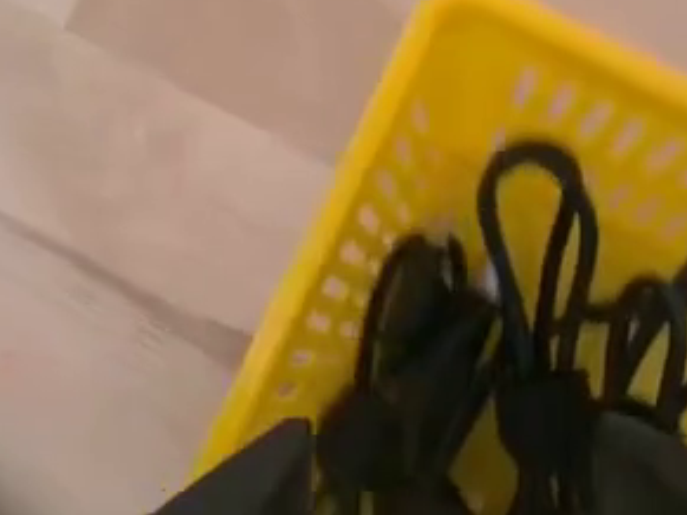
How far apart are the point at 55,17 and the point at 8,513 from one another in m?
0.121

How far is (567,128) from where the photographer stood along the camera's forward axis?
144 mm

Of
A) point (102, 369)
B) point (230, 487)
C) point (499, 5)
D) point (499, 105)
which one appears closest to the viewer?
point (230, 487)

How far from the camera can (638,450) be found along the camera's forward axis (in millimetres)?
90

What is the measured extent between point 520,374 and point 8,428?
0.125 meters

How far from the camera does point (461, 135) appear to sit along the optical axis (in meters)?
0.161

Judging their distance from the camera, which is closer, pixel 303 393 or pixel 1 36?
pixel 303 393

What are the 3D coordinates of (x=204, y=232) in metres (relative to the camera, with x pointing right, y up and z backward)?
(-0.033, 0.006, -0.188)

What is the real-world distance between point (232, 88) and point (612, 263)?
0.324 ft

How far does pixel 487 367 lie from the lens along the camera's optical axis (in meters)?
0.156

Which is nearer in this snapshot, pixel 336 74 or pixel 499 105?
pixel 499 105

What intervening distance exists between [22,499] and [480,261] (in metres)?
0.125

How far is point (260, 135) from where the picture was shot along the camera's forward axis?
0.188m

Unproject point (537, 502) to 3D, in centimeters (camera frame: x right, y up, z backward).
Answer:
(3.8, -4.8, -14.6)

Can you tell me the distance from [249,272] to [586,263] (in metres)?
0.081

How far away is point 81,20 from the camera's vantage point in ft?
0.635

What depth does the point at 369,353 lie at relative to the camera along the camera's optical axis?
15.4 cm

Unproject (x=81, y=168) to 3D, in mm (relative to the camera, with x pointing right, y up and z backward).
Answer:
(-63, 21, -191)

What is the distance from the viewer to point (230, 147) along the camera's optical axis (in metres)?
0.189

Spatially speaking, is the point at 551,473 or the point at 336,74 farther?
the point at 336,74

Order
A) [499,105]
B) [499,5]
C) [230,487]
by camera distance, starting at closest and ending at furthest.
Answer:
[230,487], [499,5], [499,105]

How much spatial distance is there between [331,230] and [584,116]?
5.2 cm

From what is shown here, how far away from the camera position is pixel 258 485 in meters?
0.080
